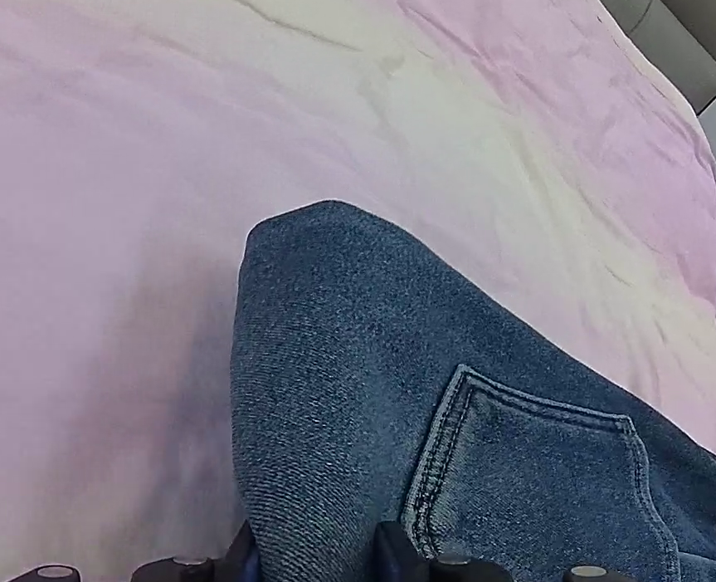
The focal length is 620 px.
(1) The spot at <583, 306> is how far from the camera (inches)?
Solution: About 20.2 in
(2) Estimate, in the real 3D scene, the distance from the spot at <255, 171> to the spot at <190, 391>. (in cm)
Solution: About 13.1 cm
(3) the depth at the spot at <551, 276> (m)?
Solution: About 0.492 m
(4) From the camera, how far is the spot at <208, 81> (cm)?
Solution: About 31.9 cm
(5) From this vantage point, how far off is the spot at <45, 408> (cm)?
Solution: About 17.6 cm
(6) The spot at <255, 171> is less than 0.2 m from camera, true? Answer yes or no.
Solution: No
